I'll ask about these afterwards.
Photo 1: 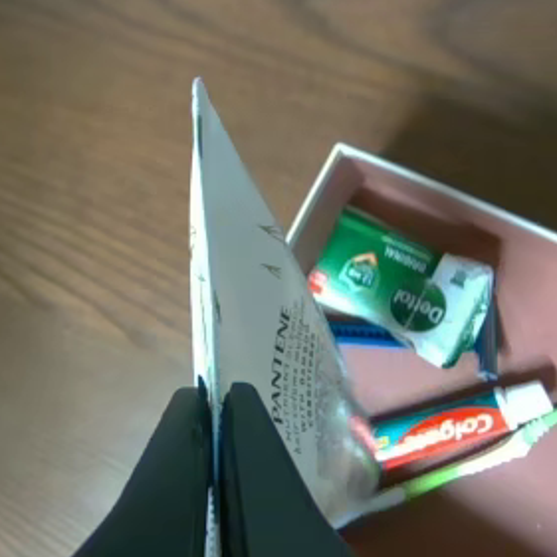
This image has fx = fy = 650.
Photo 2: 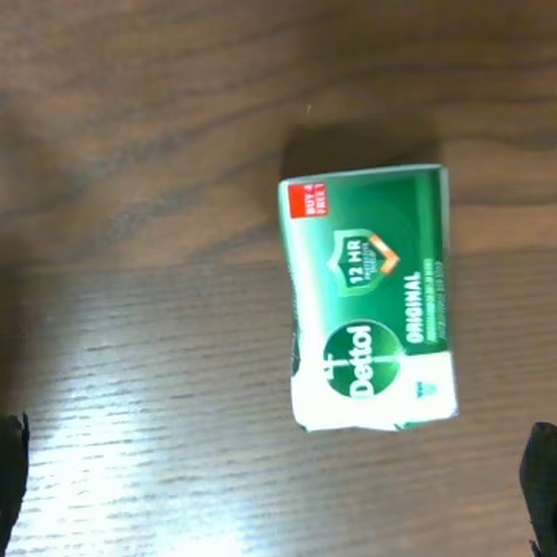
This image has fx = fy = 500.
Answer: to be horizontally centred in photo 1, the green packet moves left.
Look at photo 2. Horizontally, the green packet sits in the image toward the right.
